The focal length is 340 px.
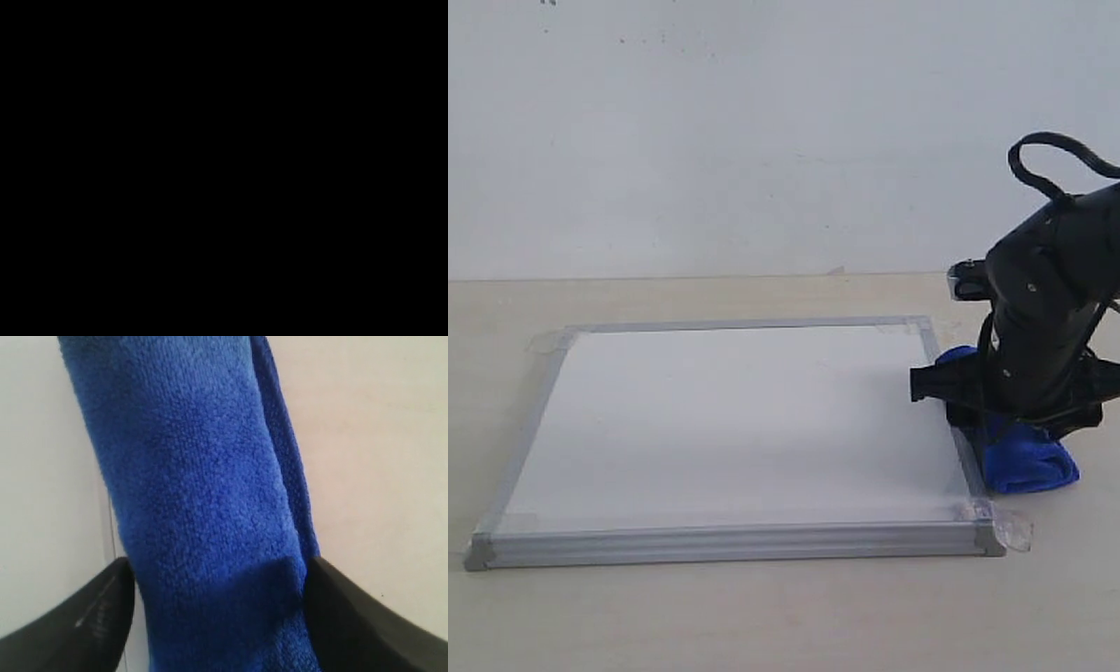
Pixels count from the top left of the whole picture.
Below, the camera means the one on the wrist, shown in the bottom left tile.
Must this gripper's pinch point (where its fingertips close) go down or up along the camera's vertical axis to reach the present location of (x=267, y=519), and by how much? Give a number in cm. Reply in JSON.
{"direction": "up", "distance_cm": 2.2}

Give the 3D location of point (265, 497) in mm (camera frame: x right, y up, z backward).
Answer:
(14, -3, -116)

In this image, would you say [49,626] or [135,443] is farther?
[135,443]

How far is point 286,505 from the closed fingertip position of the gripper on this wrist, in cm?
3.5

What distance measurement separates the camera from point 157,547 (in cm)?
10.1

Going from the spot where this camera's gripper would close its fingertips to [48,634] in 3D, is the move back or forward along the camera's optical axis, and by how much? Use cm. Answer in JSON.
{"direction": "back", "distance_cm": 4.9}

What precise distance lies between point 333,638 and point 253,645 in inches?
1.01

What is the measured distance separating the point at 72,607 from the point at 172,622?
0.029 metres

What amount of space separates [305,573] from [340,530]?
0.045 meters

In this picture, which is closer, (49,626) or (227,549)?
(49,626)

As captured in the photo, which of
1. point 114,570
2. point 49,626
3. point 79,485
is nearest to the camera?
point 49,626

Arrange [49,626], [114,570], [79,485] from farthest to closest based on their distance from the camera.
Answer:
[79,485], [114,570], [49,626]

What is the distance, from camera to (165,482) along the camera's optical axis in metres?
0.103

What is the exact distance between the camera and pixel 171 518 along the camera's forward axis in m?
0.102

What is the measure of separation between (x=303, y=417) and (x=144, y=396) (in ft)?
0.260

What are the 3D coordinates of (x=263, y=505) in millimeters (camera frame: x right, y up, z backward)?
(14, -5, -115)

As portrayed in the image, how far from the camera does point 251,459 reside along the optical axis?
11.6cm

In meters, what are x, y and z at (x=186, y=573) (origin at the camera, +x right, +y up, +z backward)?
(-0.011, -0.024, -0.101)

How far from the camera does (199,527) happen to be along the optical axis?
10.4cm

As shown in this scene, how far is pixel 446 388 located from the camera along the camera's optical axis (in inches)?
6.39

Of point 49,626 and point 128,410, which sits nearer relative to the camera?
point 49,626

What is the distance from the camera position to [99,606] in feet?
0.278

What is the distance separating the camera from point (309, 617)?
0.365ft

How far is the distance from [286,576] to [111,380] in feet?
0.270

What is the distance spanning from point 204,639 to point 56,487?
8.8 centimetres

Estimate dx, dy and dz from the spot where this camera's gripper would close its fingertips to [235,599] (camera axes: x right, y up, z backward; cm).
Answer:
(0.4, -0.2, 1.4)

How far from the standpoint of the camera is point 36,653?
6.4 cm
